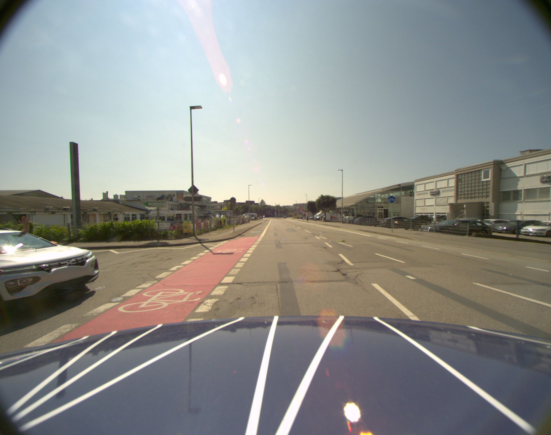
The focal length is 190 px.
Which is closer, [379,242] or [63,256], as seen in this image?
[63,256]

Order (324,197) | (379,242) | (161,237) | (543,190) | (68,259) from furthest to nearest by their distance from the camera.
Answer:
(324,197)
(543,190)
(161,237)
(379,242)
(68,259)

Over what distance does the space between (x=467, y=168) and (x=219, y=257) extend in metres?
38.5

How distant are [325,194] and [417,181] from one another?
1867 centimetres

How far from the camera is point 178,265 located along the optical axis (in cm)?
676

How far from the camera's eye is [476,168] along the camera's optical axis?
1088 inches

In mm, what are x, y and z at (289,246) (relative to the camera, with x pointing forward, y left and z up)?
(10224, -671, -1431)

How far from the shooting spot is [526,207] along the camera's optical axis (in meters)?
23.0

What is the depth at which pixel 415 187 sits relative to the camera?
134ft

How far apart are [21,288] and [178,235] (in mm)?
9629

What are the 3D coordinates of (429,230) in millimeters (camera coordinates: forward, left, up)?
(15294, -12099, -875)

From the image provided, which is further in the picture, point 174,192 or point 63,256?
point 174,192

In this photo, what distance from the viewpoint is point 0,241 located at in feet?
12.3

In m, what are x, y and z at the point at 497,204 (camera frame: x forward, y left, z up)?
(25.82, -29.46, 2.09)

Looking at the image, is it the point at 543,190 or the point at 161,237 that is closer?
the point at 161,237

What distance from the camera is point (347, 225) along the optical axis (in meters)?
28.0

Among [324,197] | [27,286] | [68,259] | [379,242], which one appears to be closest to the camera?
[27,286]

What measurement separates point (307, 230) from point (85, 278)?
54.8 feet

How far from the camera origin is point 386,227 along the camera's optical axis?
2312 cm

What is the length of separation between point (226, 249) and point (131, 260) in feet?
12.4

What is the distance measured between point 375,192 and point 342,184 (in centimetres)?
2021

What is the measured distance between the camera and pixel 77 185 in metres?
12.2

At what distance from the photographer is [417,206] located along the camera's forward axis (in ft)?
133
